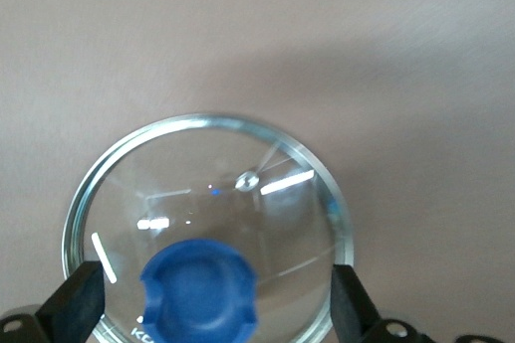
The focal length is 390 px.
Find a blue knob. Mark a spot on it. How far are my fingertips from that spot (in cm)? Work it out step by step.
Where the fingertips would meet: pixel (217, 286), depth ≈ 16.4 cm
Blue knob: pixel (200, 296), depth ≈ 18.1 cm
Forward = object depth - fingertip depth = 18.1 - 16.4 = 1.7 cm
Right of the fingertips ≈ -0.9 cm
Down from the fingertips ≈ 1.1 cm
Total distance = √(forward² + right² + down²) = √(1.7² + (-0.9)² + 1.1²) = 2.2 cm
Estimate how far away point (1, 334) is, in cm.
10.0
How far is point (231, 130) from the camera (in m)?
0.227
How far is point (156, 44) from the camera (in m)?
0.222
